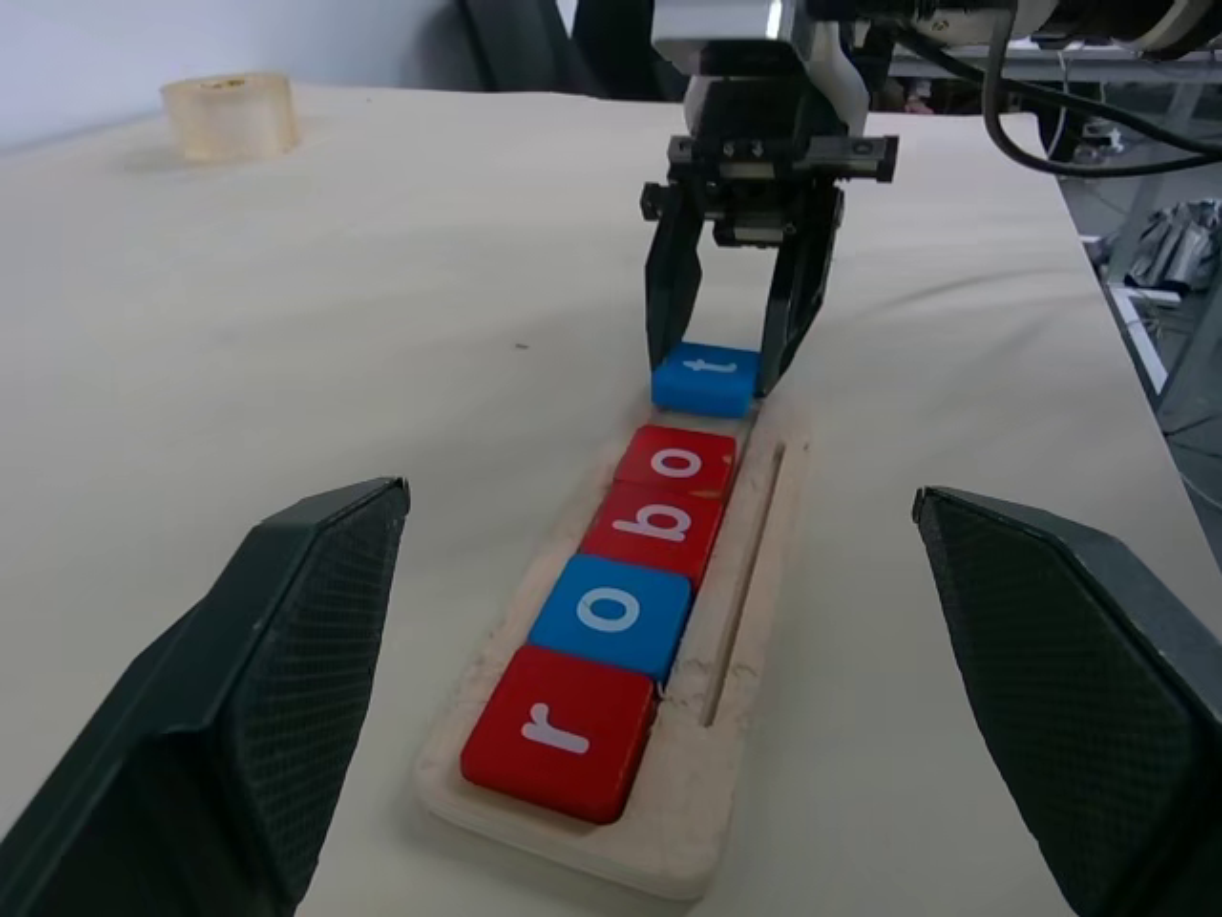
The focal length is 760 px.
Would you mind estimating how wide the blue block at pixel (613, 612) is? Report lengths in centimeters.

2.9 centimetres.

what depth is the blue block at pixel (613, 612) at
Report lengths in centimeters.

16.0 centimetres.

